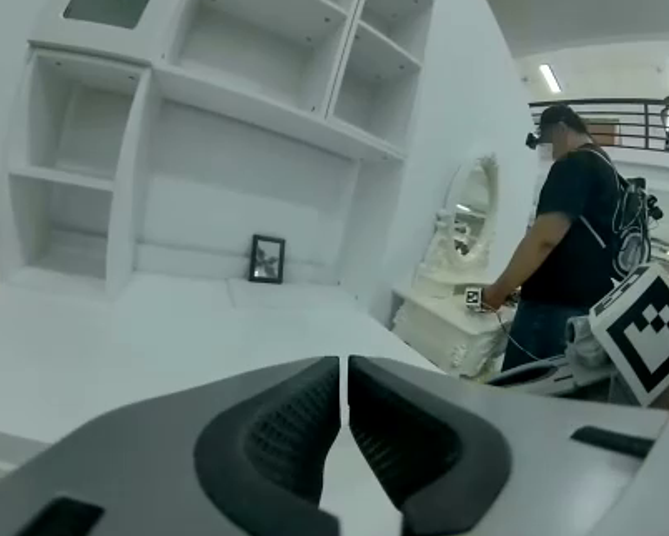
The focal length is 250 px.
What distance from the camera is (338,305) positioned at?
33.75 inches

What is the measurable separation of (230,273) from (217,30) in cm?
79.3

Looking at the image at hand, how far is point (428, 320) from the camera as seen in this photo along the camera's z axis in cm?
110.0

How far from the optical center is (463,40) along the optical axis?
1017mm

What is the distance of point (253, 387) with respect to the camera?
0.08 metres

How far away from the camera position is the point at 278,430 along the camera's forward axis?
0.07 meters

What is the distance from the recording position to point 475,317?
108.0 centimetres

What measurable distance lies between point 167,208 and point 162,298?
28.6 cm

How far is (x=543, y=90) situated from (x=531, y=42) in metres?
0.92

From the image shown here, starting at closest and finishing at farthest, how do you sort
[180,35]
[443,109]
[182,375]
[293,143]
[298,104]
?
[182,375] < [180,35] < [298,104] < [293,143] < [443,109]

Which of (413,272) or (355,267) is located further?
(413,272)

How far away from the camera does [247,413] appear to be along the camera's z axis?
0.07 metres

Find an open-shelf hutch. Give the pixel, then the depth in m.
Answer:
(247, 30), 0.576 m

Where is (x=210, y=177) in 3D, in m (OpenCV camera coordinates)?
(-0.392, -0.276, 0.714)

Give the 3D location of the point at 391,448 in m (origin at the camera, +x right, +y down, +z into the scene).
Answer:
(0.020, 0.068, 0.084)

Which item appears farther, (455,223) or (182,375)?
(455,223)

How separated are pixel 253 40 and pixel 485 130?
1.45m

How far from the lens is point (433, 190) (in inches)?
47.97
